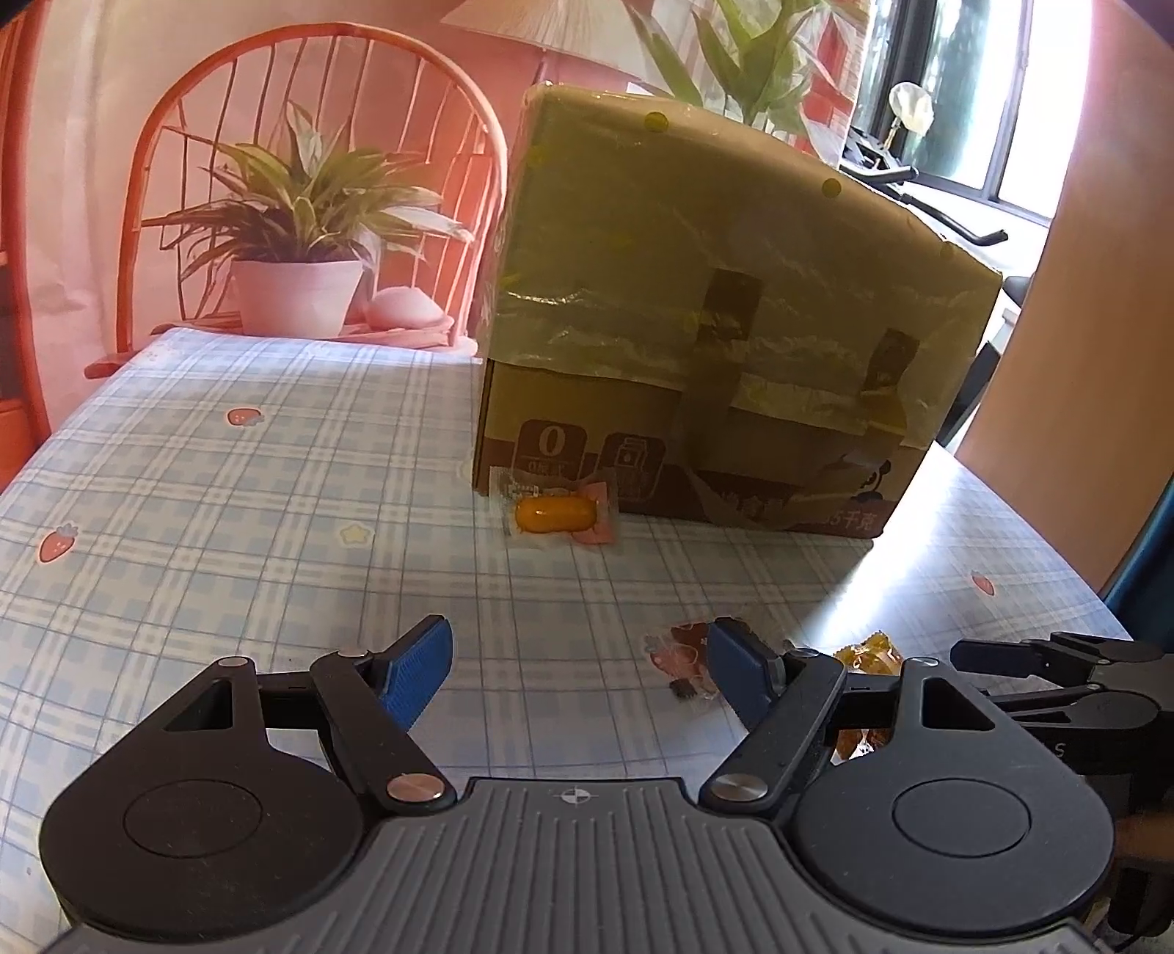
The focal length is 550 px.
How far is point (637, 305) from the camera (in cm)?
24.5
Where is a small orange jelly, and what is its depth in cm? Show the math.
Location: (540, 514)
Edge pixels: (515, 514), (596, 514)
Apparent span = 596 - 515 = 81 px
Real span ≈ 4.4 cm
Distance = focal length × real span / apparent span = 550 × 4.4 / 81 = 29.9 cm
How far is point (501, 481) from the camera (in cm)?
29.8
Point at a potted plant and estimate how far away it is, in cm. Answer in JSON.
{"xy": [299, 227], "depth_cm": 43.9}
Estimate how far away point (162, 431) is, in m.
0.286
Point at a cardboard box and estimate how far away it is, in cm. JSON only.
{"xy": [715, 319], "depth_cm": 25.1}
